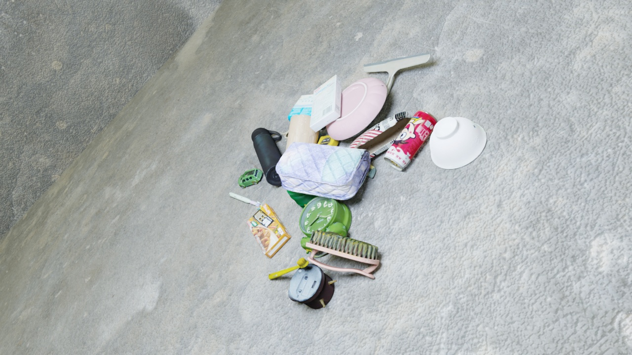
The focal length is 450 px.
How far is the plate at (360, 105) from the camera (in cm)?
115.0
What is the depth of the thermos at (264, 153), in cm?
131.7
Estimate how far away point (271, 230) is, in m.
1.139
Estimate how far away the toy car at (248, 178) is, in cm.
134.6
